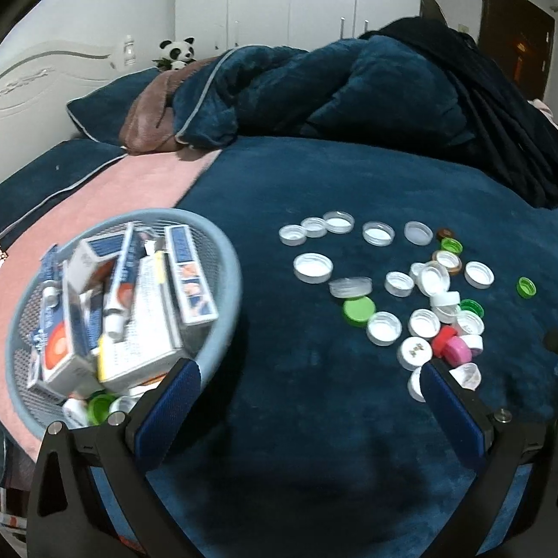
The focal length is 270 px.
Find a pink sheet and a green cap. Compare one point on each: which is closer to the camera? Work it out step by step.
Pink sheet: pixel (157, 179), depth ~ 48.5 cm
Green cap: pixel (357, 311), depth ~ 24.3 cm
Compare the depths: 24.3 < 48.5
Closer to the camera: green cap
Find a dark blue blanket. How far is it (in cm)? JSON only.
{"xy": [305, 450], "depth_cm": 16.9}
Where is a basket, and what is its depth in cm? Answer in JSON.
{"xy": [224, 254], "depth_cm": 20.8}
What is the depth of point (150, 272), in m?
0.176
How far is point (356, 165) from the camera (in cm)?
51.9
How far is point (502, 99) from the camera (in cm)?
41.7
